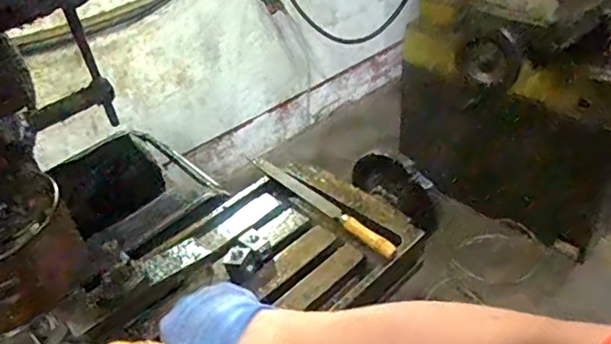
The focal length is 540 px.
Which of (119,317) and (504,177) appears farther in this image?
(504,177)

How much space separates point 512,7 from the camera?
119.4 cm

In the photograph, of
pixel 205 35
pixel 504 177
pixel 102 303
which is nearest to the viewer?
pixel 102 303

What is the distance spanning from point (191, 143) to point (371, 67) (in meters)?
1.00

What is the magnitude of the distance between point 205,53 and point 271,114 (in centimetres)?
48.0

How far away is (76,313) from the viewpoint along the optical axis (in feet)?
1.76

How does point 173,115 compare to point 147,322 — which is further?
point 173,115

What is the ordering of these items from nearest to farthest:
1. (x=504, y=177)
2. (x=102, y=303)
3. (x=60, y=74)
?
1. (x=102, y=303)
2. (x=504, y=177)
3. (x=60, y=74)

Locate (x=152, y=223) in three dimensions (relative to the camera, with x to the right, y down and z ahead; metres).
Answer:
(-0.200, 0.067, 0.701)

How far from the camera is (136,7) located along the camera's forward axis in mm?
1655

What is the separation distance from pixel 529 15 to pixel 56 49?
1268 mm

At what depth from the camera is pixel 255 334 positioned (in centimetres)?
41.6

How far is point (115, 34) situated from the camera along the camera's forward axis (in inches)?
64.79

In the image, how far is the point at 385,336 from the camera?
38.6 centimetres

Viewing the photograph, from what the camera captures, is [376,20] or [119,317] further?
[376,20]

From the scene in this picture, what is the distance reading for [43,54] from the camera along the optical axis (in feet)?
5.04

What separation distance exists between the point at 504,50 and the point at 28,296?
1.05 metres

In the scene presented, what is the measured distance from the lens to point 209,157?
6.769ft

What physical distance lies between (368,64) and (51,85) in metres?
1.44

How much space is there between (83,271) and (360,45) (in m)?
1.93

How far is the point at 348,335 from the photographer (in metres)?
0.40

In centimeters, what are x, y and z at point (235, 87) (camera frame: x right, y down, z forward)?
(-26.4, -31.8, 203.9)

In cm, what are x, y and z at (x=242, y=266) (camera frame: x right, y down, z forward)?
(-7.2, 10.8, 61.2)
